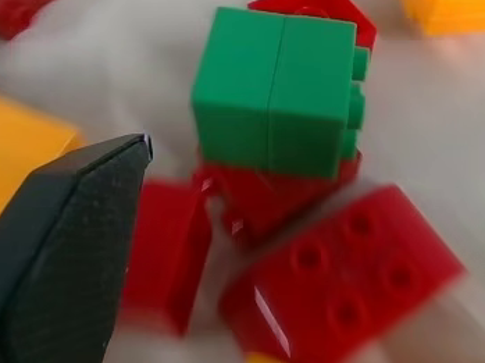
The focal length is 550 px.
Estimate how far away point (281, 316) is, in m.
0.12
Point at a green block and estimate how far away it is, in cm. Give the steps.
Location: (235, 73)
Edges: (225, 163), (244, 9)
Span in the image = √((244 - 225)² + (163 - 9)²) = 155 px
Physical span ≈ 4.0 cm
Distance = focal length · physical span / span in the image = 550 · 4.0 / 155 = 14.2 cm
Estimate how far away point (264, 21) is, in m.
0.14
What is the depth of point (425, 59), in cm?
18.3
